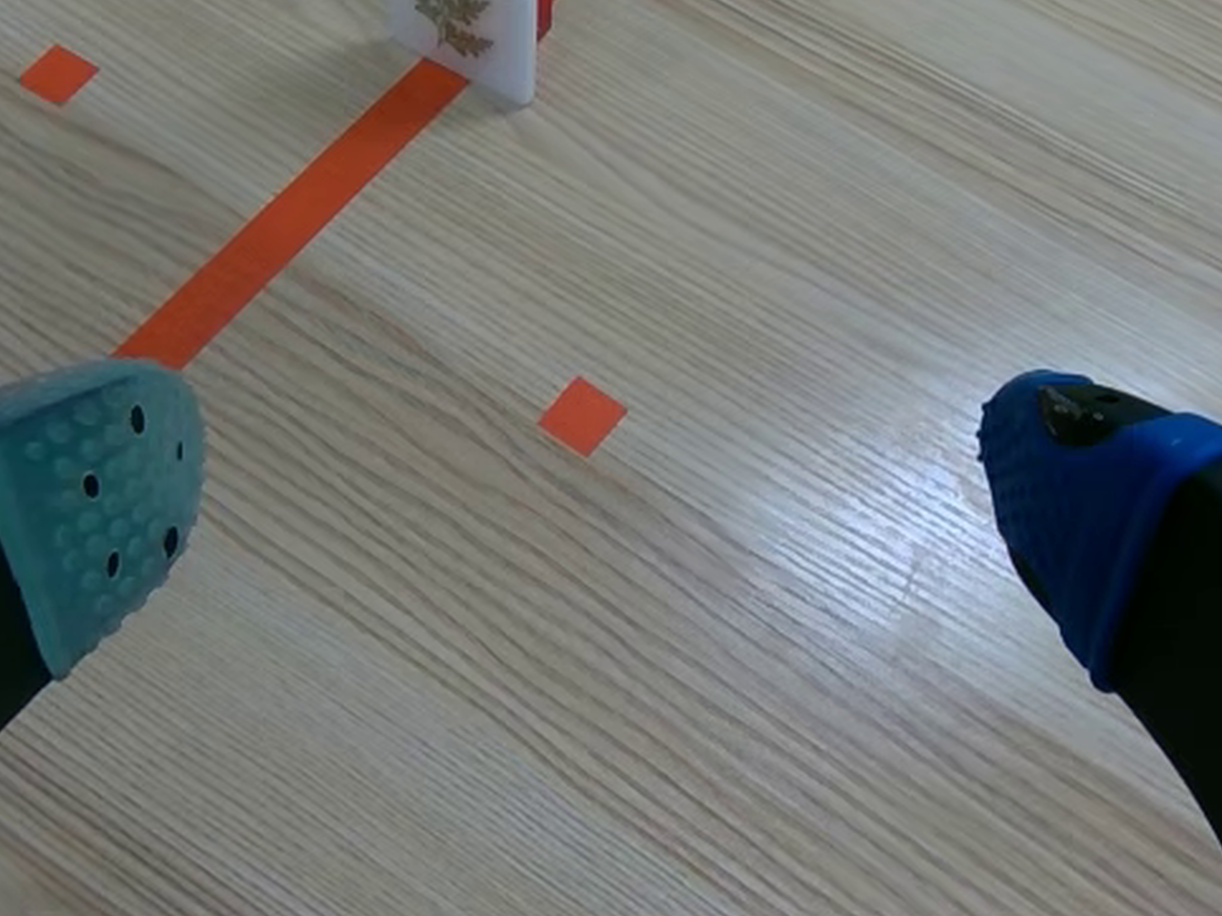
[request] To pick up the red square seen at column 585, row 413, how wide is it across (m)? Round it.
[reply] roughly 0.02 m
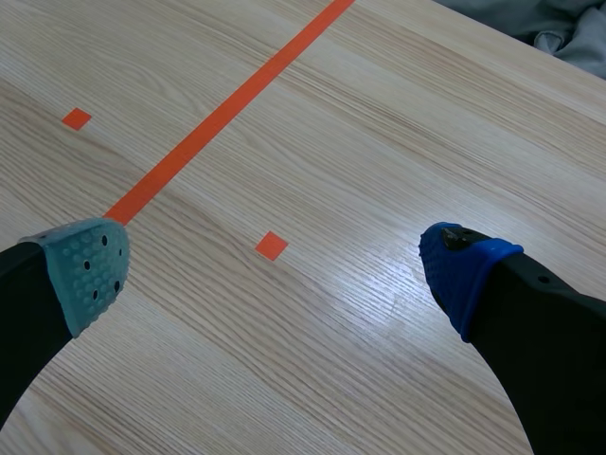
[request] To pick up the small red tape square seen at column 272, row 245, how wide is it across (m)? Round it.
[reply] roughly 0.02 m
